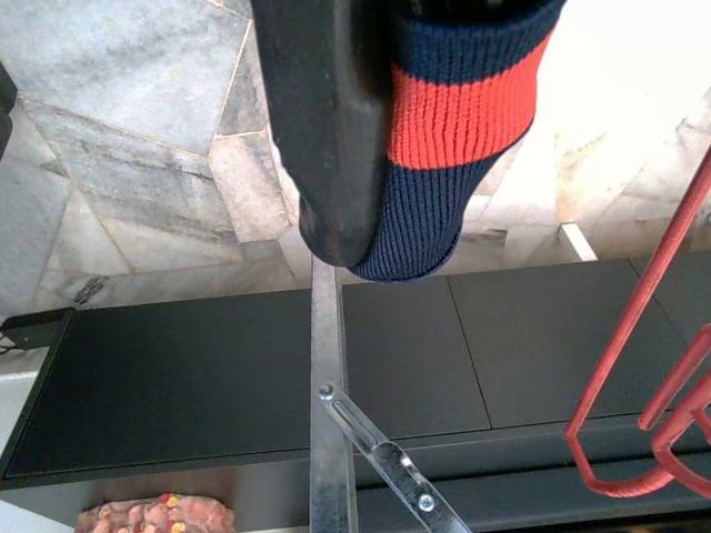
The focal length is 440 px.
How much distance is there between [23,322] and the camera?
1.100m

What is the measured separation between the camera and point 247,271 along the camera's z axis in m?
1.094

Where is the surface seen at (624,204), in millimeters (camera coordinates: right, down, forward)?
(638, -161, 1053)

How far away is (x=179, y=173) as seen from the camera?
87.2 cm

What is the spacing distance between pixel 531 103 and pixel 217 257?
1040mm

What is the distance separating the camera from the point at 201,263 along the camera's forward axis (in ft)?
3.474

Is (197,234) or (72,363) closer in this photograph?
(72,363)

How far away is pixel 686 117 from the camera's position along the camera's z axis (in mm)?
894

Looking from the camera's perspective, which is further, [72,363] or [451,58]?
[72,363]

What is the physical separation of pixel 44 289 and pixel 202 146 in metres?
0.594

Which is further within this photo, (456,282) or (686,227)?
(456,282)

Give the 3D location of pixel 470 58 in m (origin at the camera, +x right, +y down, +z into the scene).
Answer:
(0.019, -0.036, 0.074)

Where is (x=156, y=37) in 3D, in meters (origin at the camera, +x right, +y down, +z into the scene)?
(-0.315, -0.369, 0.692)

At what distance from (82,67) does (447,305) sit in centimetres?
72.7

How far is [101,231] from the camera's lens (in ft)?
3.144

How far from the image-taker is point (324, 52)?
8.2 centimetres

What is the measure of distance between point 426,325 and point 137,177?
62.5cm

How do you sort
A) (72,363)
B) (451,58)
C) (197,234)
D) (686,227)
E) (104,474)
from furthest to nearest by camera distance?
(197,234), (72,363), (104,474), (686,227), (451,58)

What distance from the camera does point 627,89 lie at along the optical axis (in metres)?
0.837

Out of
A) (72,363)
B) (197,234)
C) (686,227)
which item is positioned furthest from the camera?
(197,234)

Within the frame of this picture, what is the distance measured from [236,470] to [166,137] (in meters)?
0.591

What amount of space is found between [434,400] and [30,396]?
0.653m

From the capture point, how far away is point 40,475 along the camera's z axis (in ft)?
2.098
